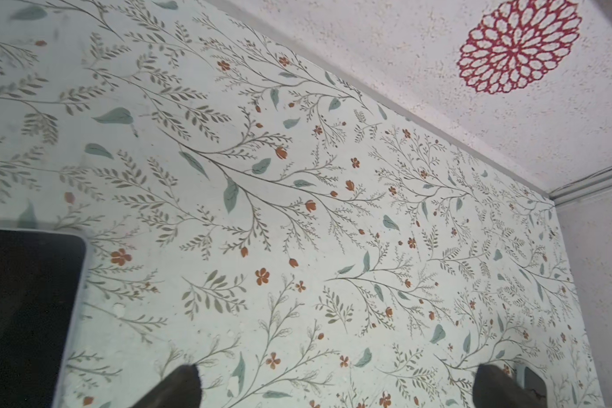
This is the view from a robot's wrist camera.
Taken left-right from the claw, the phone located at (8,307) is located 231 millimetres left.
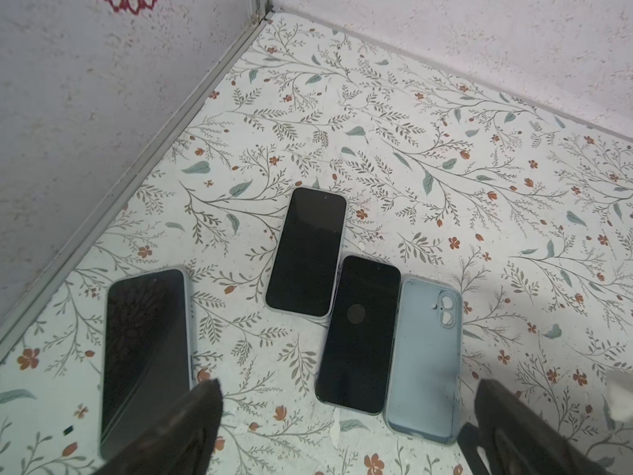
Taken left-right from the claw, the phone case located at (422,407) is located 77 millimetres right.
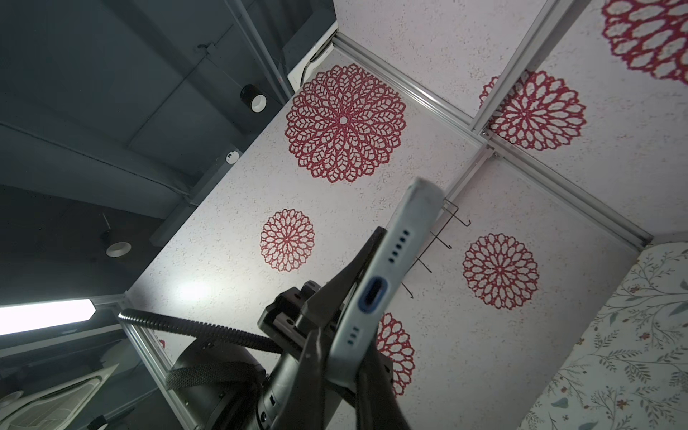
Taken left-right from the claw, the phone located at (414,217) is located 22 millimetres right.
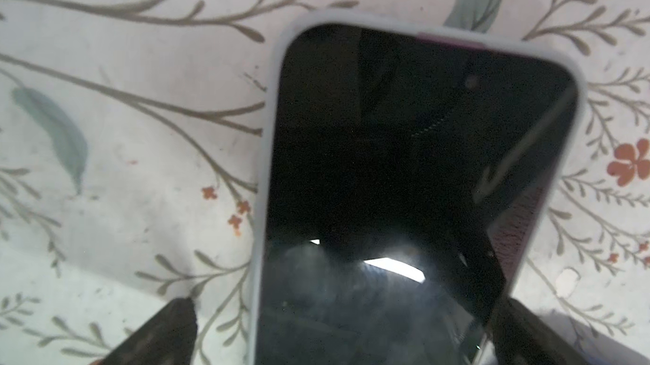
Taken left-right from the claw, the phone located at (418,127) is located 20 millimetres right.
